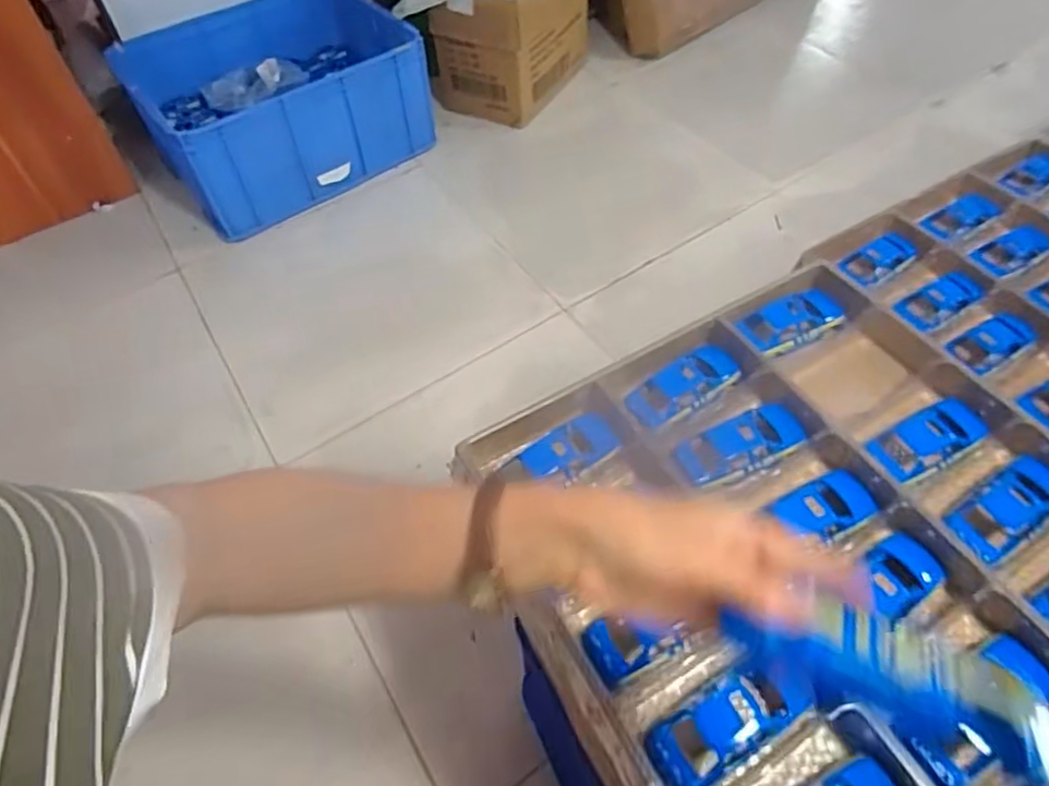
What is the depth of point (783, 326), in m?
0.730
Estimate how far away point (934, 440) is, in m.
0.615
